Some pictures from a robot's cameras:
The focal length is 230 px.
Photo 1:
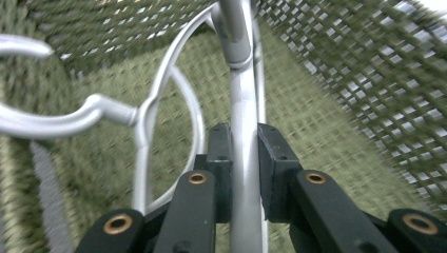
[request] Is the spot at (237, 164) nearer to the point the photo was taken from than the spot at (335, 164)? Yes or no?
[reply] Yes
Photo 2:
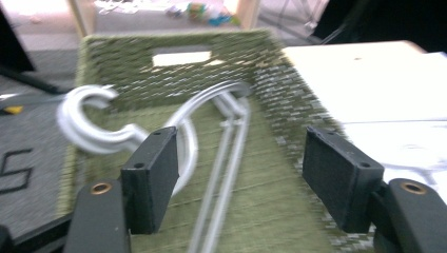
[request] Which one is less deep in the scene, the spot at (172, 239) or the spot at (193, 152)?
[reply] From the camera's viewpoint, the closer of the spot at (172, 239) and the spot at (193, 152) is the spot at (172, 239).
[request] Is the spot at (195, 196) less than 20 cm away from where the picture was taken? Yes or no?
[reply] No
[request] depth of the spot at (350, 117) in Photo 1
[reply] The distance between the lens and the spot at (350, 117) in Photo 1 is 24.1 cm.
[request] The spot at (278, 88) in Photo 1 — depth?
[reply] The camera is separated from the spot at (278, 88) in Photo 1 by 25.6 cm.
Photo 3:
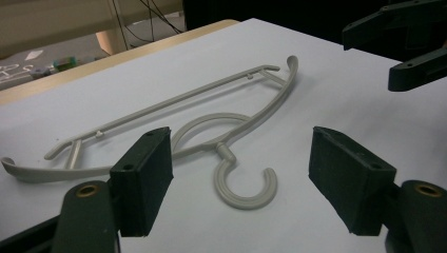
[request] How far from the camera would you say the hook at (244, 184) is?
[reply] The hook at (244, 184) lies at roughly 23.8 cm from the camera.
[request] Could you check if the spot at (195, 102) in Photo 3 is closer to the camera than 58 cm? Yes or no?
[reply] Yes
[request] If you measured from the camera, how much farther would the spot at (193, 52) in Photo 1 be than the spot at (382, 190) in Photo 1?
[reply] Measured from the camera, the spot at (193, 52) in Photo 1 sits behind the spot at (382, 190) in Photo 1 by 6.1 cm.
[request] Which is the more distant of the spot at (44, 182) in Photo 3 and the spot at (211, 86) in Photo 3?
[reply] Of the two, the spot at (44, 182) in Photo 3 and the spot at (211, 86) in Photo 3, the farther is the spot at (211, 86) in Photo 3.
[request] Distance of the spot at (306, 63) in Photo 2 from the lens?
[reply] The distance between the lens and the spot at (306, 63) in Photo 2 is 53.3 cm.
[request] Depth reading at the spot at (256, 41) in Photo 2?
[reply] The camera is separated from the spot at (256, 41) in Photo 2 by 35.1 cm.
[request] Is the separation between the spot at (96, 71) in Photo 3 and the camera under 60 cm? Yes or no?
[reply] Yes
